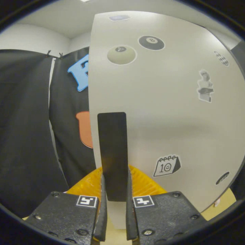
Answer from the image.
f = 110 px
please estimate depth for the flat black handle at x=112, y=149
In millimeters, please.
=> ~124 mm
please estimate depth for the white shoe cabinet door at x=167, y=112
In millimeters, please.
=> ~163 mm
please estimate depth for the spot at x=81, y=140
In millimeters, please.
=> ~867 mm
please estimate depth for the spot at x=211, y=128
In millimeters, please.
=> ~152 mm
